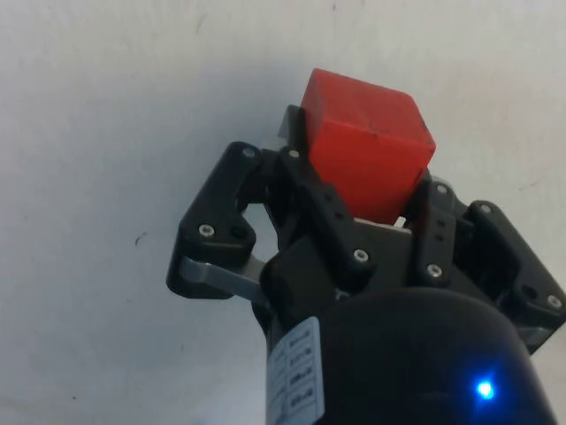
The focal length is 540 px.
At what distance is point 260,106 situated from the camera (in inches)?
14.23

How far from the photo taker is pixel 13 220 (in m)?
0.408

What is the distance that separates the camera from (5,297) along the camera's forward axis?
451 mm

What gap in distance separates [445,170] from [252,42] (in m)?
0.166

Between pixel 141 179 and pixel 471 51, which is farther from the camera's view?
pixel 141 179

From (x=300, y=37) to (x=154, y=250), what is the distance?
0.657ft

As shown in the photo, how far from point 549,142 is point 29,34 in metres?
0.352

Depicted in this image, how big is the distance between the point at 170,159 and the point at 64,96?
0.257ft

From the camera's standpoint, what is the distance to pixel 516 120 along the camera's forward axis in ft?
1.226

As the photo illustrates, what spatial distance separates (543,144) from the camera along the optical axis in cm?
38.4

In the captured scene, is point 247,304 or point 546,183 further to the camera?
point 247,304

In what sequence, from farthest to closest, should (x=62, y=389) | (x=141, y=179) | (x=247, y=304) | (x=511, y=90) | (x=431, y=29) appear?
(x=62, y=389)
(x=247, y=304)
(x=141, y=179)
(x=511, y=90)
(x=431, y=29)

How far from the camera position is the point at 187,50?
339 mm

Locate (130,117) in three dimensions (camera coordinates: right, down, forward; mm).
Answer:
(-104, -70, 363)

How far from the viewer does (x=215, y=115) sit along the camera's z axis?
1.195 feet

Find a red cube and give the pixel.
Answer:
(367, 151)

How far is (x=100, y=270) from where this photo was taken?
438 mm

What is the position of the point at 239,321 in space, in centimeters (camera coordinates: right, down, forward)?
(-4.0, 8.9, 47.7)
